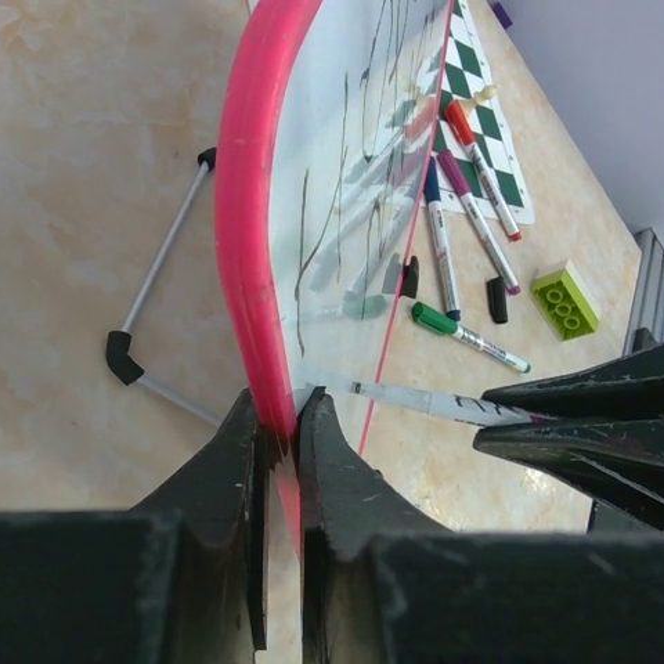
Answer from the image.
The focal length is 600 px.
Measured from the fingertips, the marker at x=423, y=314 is 30.1 centimetres away.
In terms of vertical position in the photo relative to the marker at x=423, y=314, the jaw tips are further down.
